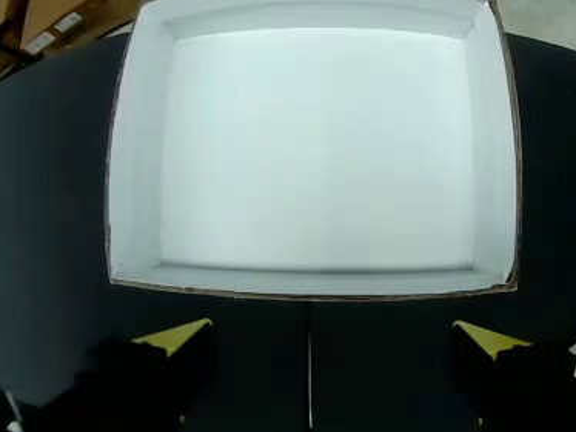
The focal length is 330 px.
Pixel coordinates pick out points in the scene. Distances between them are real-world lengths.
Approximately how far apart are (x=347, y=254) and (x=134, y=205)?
23.6cm

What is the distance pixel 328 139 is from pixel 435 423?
397 mm

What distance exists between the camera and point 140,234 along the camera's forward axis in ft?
1.087

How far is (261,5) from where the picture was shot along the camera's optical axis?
0.985 feet

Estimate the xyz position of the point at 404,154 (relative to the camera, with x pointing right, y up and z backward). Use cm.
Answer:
(12.7, 6.8, -33.7)

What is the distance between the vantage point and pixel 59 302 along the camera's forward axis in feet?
1.345

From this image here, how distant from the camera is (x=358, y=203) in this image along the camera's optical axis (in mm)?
345

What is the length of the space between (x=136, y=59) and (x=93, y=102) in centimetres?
16.2

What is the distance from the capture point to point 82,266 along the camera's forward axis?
39.9 centimetres

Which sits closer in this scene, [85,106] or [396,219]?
[396,219]

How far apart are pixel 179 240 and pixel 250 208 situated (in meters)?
0.097

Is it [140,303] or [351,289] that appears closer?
[351,289]

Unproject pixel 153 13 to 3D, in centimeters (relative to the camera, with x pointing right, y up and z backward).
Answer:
(-15.5, 21.9, -28.3)

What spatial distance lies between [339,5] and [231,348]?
0.414 m

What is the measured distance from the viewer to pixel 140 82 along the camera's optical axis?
1.007 ft

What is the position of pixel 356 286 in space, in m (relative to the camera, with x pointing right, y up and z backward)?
(0.060, -0.063, -0.277)

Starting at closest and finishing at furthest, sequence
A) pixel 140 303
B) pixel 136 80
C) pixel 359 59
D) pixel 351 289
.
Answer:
pixel 351 289 < pixel 136 80 < pixel 359 59 < pixel 140 303

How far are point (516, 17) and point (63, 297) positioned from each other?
175.9 cm

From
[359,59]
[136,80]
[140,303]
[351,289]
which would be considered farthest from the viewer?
[140,303]

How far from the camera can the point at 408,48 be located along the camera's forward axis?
331 millimetres

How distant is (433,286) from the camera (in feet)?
0.849

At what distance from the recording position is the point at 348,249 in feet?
1.141

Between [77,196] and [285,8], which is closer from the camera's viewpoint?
[285,8]
